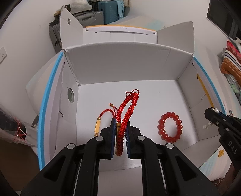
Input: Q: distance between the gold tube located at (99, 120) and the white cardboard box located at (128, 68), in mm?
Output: 143mm
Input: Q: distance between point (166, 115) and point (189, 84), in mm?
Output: 134mm
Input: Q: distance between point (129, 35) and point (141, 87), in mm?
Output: 262mm
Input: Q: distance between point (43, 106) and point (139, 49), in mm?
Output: 200mm
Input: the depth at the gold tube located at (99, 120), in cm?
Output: 19.8cm
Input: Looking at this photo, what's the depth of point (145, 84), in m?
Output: 0.262m
